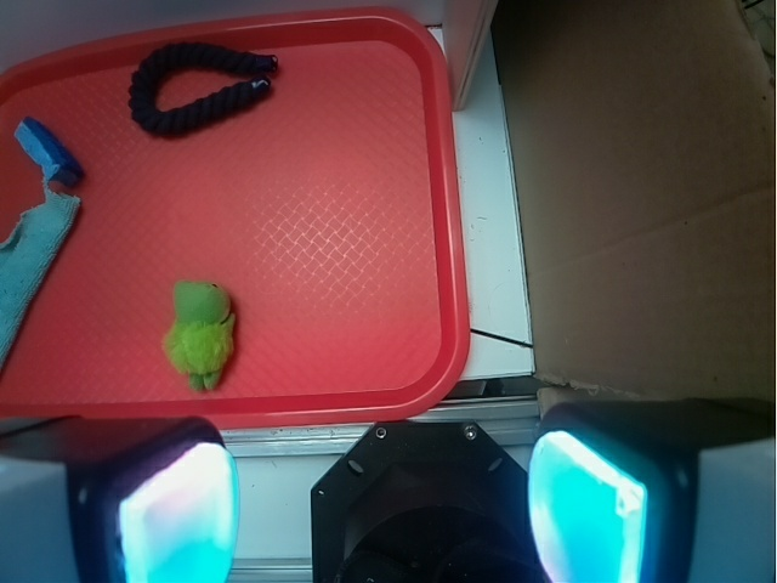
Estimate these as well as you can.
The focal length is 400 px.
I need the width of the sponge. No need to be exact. 23 millimeters
